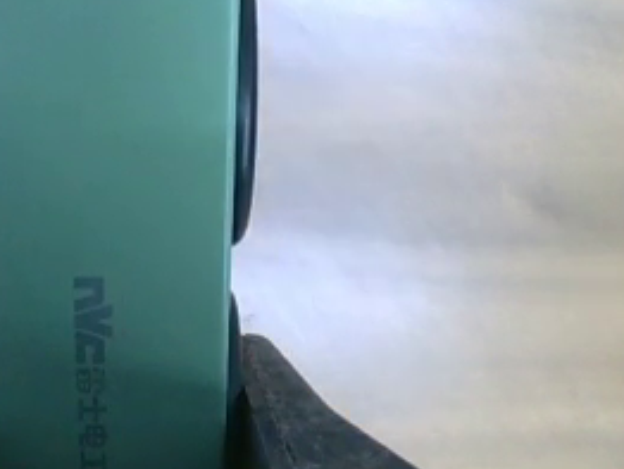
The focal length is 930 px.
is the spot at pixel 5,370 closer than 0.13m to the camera yes
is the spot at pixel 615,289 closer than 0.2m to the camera no
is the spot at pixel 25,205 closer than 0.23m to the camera yes
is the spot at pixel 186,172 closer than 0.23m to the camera yes
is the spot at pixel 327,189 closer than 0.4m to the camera yes
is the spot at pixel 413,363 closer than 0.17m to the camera no
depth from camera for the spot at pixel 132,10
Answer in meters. about 0.088m
